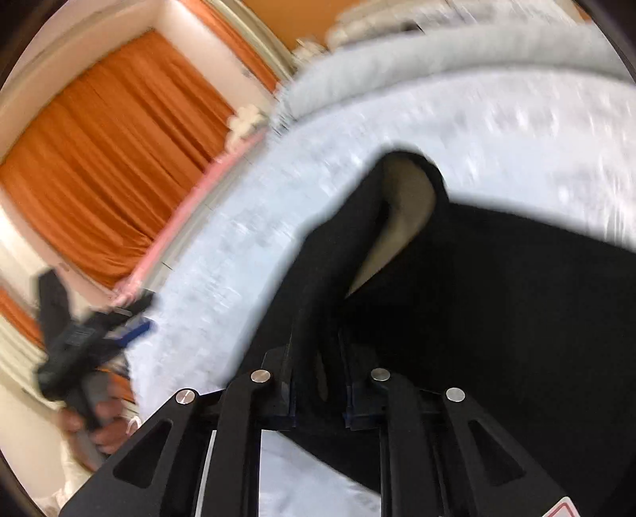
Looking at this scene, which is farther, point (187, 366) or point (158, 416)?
point (187, 366)

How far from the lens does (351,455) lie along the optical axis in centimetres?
12.8

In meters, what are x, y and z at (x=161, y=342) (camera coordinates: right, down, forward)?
(-0.332, 0.157, 0.425)

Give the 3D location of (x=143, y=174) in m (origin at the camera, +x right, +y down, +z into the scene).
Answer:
(-1.408, -0.744, 1.510)

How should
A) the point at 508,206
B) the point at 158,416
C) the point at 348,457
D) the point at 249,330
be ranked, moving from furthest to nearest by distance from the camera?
the point at 249,330
the point at 508,206
the point at 348,457
the point at 158,416

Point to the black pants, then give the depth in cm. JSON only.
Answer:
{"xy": [497, 298], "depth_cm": 13.7}

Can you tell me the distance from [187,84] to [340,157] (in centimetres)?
225.5

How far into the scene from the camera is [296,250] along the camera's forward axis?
326 mm

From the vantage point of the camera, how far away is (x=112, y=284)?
1392 mm

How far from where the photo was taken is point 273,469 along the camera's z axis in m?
0.153

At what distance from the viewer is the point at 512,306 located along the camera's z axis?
0.417 ft

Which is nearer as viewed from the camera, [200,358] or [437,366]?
[437,366]

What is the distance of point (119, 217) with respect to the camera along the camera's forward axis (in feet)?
4.610

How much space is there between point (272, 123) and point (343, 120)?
54.7cm

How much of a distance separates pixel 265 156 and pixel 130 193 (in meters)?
1.412

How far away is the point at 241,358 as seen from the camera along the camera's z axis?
0.260 meters

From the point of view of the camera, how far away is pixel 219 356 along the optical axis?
286 mm

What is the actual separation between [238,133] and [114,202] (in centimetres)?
123.0
